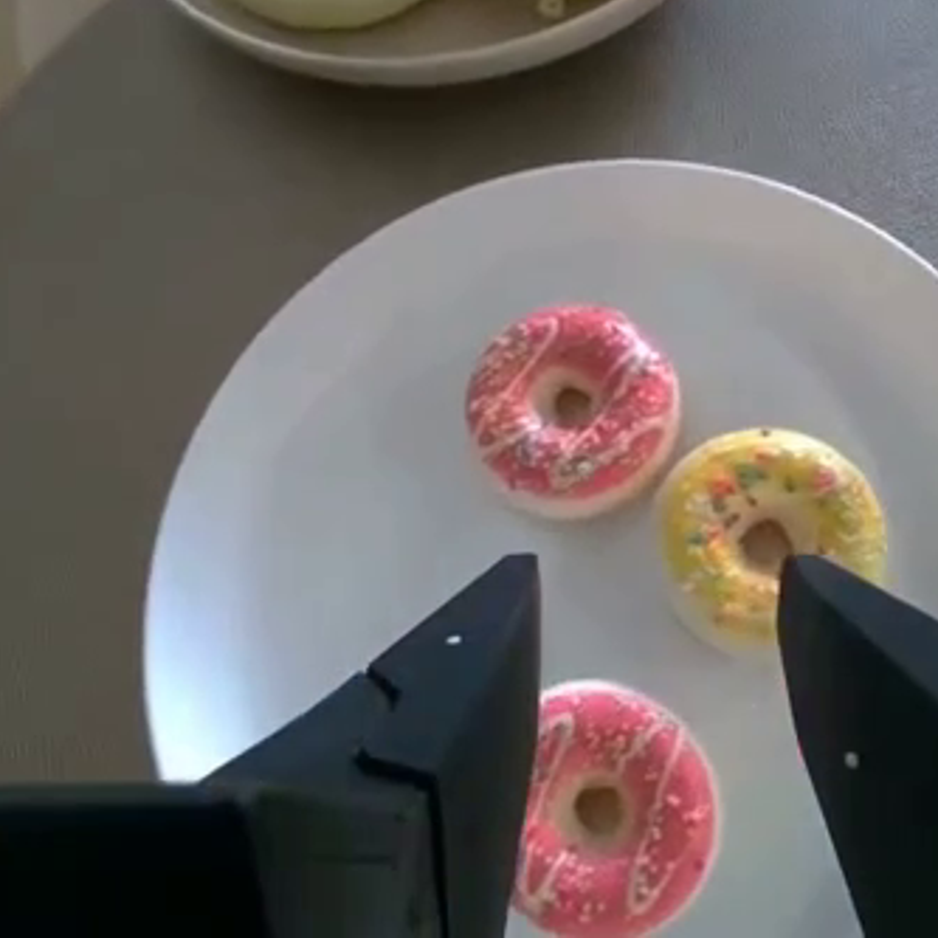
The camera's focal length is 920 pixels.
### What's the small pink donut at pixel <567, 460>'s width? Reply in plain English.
Close to 4.6 cm.

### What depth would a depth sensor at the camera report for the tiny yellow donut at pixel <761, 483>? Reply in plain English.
18.7 cm or so.

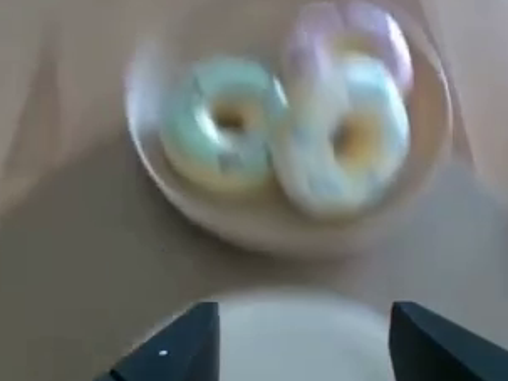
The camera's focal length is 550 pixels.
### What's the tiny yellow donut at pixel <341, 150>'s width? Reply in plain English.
Close to 8.1 cm.

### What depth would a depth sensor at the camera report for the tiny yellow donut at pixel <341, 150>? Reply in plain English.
30.2 cm or so.

